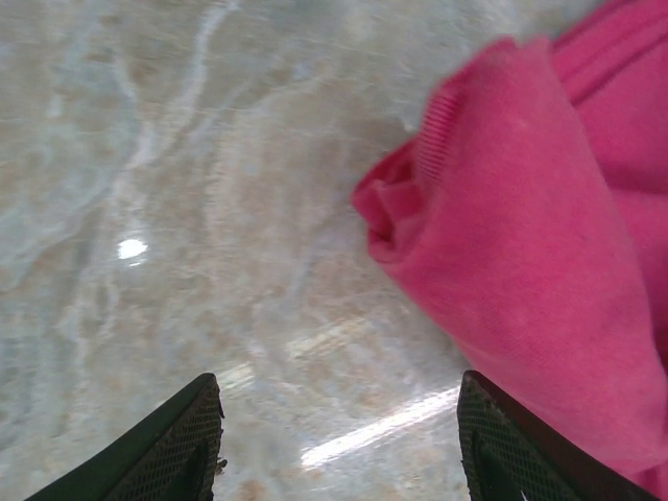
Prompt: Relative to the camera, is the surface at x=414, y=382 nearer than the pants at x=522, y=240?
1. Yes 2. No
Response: 2

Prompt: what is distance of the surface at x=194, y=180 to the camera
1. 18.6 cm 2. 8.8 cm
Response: 1

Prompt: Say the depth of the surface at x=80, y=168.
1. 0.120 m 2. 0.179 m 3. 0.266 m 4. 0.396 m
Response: 2

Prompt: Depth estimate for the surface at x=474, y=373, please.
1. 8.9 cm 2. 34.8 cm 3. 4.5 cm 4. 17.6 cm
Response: 1

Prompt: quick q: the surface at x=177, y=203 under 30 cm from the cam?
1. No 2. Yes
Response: 2

